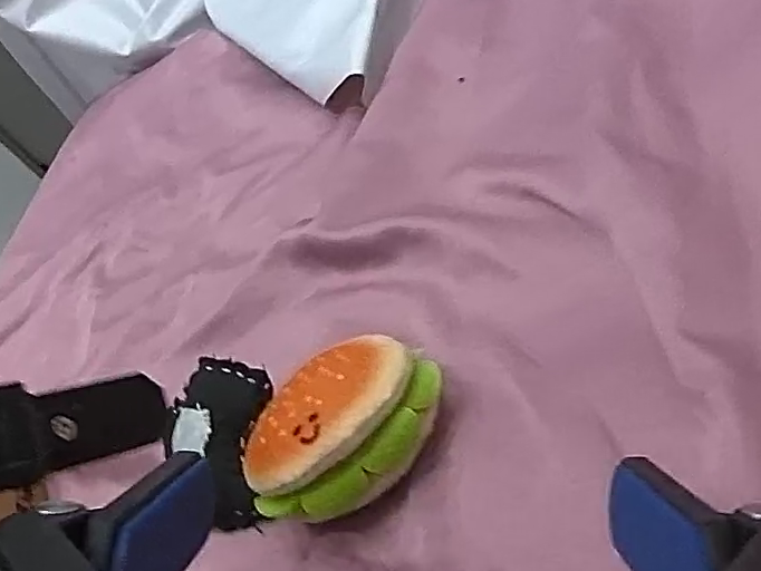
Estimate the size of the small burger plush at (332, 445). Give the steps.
Physical size ≈ 5.7 cm
Endpoints: (288, 518), (396, 341)
Apparent size = √((396 - 288)² + (518 - 341)²) = 207 px
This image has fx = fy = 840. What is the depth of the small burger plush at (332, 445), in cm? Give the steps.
Distance = focal length × physical size / apparent size = 840 × 5.7 / 207 = 23.1 cm
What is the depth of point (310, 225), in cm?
31.9
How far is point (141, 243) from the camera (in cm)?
43.2
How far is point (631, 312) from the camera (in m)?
0.211
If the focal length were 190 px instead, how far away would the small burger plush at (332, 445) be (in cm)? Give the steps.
Distance = focal length × physical size / apparent size = 190 × 5.7 / 207 = 5.2 cm
